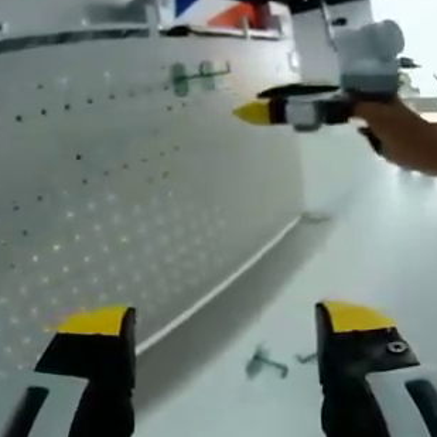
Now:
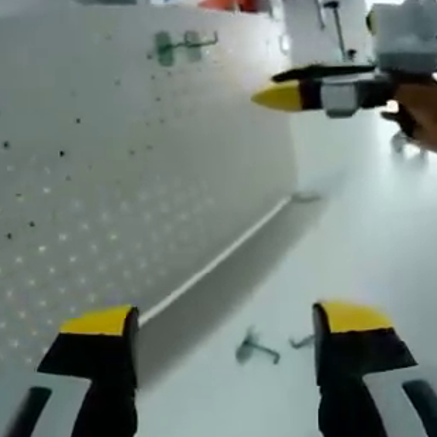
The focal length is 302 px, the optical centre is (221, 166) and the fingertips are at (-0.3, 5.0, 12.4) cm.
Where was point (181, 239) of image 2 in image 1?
[195, 259]
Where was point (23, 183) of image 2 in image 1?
[39, 200]
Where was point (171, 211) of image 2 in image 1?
[186, 234]
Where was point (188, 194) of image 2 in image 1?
[202, 219]
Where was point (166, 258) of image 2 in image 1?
[180, 275]
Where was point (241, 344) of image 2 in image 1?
[251, 359]
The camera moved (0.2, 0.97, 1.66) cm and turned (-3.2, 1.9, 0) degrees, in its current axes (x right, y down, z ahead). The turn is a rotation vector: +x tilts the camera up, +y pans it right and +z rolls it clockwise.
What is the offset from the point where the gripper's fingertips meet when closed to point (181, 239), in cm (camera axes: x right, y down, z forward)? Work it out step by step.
Same point in image 1: (195, 259)
Lens distortion: small
Corrected for the turn = (195, 259) rotated by (3.2, -1.9, 0) degrees = (185, 241)
Parallax in x = 185 - 181 = 4 px, too small to triangulate
Estimated depth: about 38.4 cm
Right of the camera: about -5.2 cm
Down from the camera: about 9.5 cm
Offset = (right, down, depth) - fingertips = (-5.2, 9.5, 38.4) - (-0.3, 5.0, 12.4) = (-4.9, 4.5, 26.0) cm
If I closed now, would that point be between the fingertips? no
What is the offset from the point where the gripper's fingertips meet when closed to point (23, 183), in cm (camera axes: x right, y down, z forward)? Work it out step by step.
Same point in image 1: (39, 200)
Lens distortion: too large to triangulate
Estimated depth: about 22.6 cm
Right of the camera: about -17.6 cm
Down from the camera: about 1.5 cm
Offset = (right, down, depth) - fingertips = (-17.6, 1.5, 22.6) - (-0.3, 5.0, 12.4) = (-17.3, -3.5, 10.2) cm
If I closed now, would that point be between the fingertips? no
